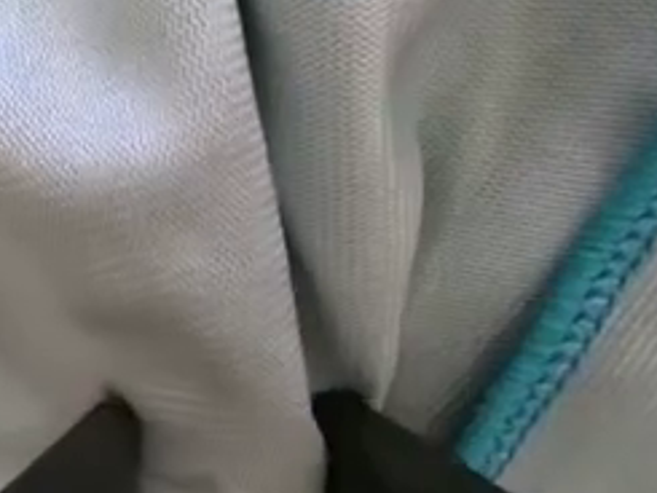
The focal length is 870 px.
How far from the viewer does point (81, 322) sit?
0.10 metres

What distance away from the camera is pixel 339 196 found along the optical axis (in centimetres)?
10.0

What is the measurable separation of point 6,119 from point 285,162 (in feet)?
0.10

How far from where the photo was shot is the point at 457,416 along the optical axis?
107 millimetres

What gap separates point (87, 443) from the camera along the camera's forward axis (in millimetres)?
85

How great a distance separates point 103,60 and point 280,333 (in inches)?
1.43

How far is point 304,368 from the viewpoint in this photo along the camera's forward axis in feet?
0.33

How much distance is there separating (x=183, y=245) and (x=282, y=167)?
0.02 meters

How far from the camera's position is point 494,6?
10.0cm

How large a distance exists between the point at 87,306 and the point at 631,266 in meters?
0.06

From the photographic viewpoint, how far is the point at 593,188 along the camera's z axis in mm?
100

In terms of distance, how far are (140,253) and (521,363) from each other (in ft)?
0.14

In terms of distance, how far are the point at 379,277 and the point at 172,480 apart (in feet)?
0.11

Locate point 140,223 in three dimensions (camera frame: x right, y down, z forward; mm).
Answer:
(-20, -2, 93)

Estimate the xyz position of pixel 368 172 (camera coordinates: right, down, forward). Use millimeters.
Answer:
(4, -8, 99)

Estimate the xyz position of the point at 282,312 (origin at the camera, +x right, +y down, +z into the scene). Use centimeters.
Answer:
(-0.5, 0.7, 9.8)

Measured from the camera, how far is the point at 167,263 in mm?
94

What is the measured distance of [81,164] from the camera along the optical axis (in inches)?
3.60
